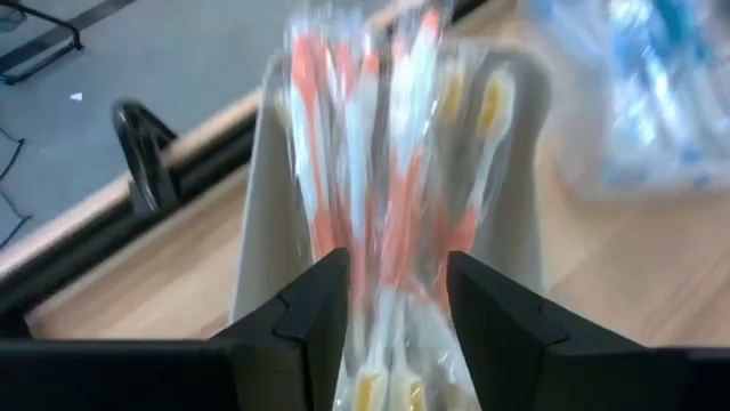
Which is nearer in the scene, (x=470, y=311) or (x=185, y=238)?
(x=470, y=311)

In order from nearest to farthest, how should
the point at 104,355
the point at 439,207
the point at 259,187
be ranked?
the point at 104,355, the point at 259,187, the point at 439,207

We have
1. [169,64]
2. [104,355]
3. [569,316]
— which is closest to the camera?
[104,355]

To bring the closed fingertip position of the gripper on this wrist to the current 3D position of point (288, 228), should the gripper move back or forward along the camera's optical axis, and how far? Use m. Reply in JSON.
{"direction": "forward", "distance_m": 0.051}

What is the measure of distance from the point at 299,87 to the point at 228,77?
4.114 ft

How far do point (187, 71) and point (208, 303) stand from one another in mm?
1282

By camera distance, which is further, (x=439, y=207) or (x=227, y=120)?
(x=227, y=120)

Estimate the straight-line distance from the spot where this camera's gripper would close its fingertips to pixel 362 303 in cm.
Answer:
5.6

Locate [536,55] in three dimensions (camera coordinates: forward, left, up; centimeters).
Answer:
(27.0, -12.5, 11.3)

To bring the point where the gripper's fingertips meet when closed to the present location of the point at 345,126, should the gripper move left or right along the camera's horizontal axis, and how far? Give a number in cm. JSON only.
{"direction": "left", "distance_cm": 1.9}

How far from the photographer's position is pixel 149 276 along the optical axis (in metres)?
0.229

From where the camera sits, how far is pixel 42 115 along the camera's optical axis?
122.6 centimetres

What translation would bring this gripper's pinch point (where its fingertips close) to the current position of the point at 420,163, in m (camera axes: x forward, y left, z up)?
(0.055, -0.013, 0.039)

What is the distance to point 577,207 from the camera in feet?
0.780

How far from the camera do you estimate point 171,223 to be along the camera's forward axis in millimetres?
237

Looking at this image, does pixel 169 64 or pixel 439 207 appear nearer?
pixel 439 207

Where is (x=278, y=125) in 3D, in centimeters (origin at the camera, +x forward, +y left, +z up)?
(16.5, 3.9, 3.7)

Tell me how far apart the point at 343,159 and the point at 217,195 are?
126 millimetres

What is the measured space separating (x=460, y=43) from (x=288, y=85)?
0.085 meters

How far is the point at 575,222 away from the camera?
235 mm

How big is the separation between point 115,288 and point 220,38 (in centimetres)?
131.3

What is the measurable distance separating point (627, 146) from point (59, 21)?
164.3 cm

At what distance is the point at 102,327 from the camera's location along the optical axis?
0.722 feet

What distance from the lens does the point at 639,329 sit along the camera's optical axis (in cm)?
21.6

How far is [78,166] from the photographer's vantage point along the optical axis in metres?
1.174

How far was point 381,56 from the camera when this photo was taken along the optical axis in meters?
0.164

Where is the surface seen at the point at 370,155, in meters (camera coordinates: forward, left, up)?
(0.156, -0.001, 0.022)
